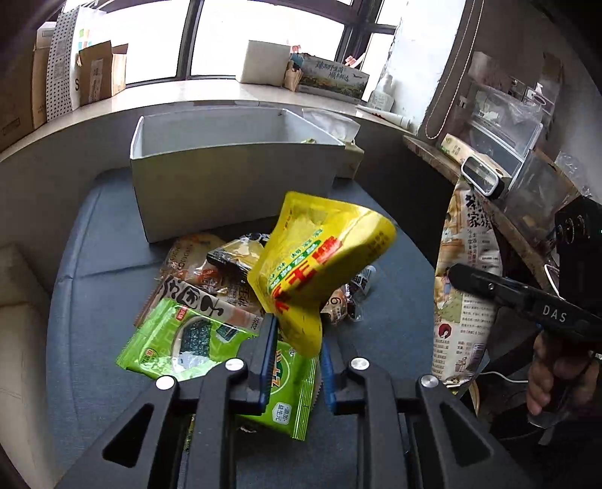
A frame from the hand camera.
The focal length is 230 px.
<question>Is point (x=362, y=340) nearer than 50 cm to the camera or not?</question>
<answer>yes</answer>
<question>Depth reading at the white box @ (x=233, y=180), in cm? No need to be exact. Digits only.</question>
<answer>26</answer>
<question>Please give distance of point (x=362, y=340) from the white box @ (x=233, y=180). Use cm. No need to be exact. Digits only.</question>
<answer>24</answer>
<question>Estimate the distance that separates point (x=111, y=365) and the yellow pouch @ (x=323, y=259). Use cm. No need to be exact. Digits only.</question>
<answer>22</answer>
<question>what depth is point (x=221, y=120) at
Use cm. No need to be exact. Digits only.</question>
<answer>36</answer>
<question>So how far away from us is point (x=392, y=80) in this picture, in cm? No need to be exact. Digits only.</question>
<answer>62</answer>
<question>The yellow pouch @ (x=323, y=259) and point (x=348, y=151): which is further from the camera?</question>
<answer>point (x=348, y=151)</answer>
